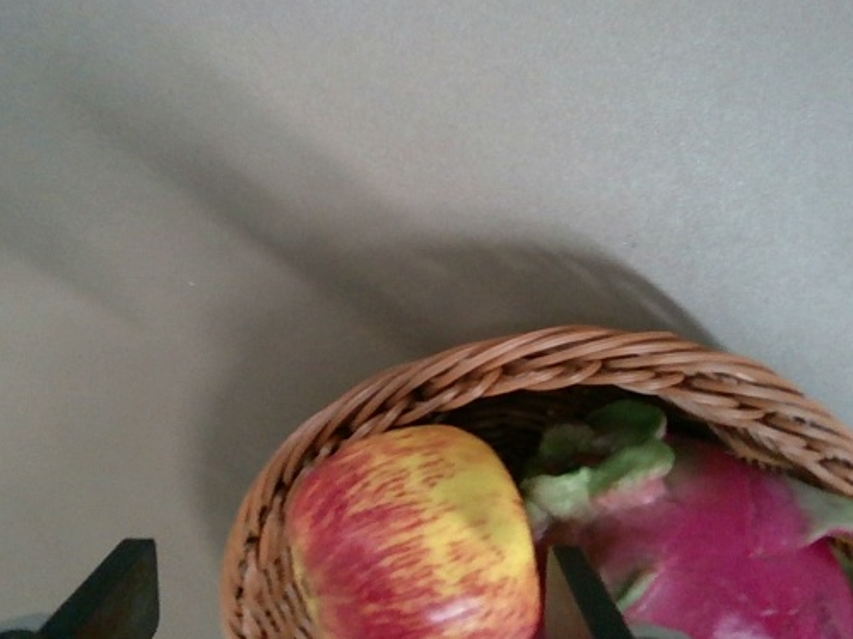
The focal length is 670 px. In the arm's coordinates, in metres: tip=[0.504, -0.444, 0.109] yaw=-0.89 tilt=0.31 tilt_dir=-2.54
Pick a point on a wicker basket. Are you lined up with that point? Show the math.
Wicker basket: at (501, 388)
Spot straight below the gripper: (353, 582)
Offset right in the picture: about 0.042 m
Offset up in the picture: about 0.029 m
Picture right, in the arm's axes = (cos(yaw), sin(yaw)) = (cos(-0.89), sin(-0.89)) = (0.629, -0.777)
Picture up, in the arm's axes = (-sin(yaw), cos(yaw)) = (0.777, 0.629)
Move = offset right * picture right + offset up * picture up = 0.042 * (0.629, -0.777) + 0.029 * (0.777, 0.629) = (0.049, -0.014) m
New position = tip + move = (0.504, -0.444) + (0.049, -0.014) = (0.553, -0.458) m
Distance to move = sqrt(0.049^2 + (-0.014)^2) = 0.051 m
Lined up (within 0.02 m)? 0.051 >= 0.02, so no
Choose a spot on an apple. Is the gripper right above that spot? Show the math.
Apple: at (407, 525)
Spot straight below the gripper: (353, 582)
Offset right in the picture: about 0.014 m
Offset up in the picture: about 0.014 m
Picture right, in the arm's axes = (cos(yaw), sin(yaw)) = (cos(-0.89), sin(-0.89)) = (0.629, -0.777)
Picture up, in the arm's axes = (-sin(yaw), cos(yaw)) = (0.777, 0.629)
Move = offset right * picture right + offset up * picture up = 0.014 * (0.629, -0.777) + 0.014 * (0.777, 0.629) = (0.020, -0.002) m
New position = tip + move = (0.504, -0.444) + (0.020, -0.002) = (0.524, -0.446) m
Distance to move = sqrt(0.020^2 + (-0.002)^2) = 0.02010 m
Lined up (within 0.02 m)? 0.02010 >= 0.02, so no
